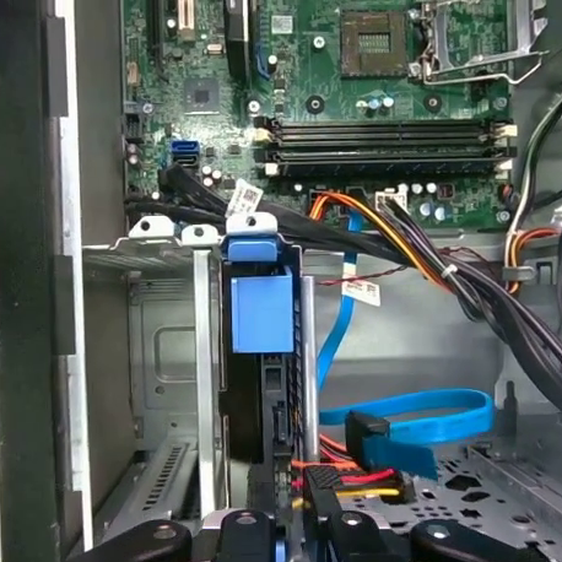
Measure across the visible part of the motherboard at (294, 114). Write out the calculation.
Real size ≈ 24.2 cm
Endpoints: (125, 114), (508, 114)
Size in the image = 508 - 125 = 383 px
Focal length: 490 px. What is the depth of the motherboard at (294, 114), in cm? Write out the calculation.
Depth = focal length × real size / size in the image = 490 × 24.2 / 383 = 31.0 cm
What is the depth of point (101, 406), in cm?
23.5
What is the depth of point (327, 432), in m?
0.328
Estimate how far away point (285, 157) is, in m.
0.298
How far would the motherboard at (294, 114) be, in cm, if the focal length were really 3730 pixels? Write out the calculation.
Depth = focal length × real size / size in the image = 3730 × 24.2 / 383 = 235.7 cm
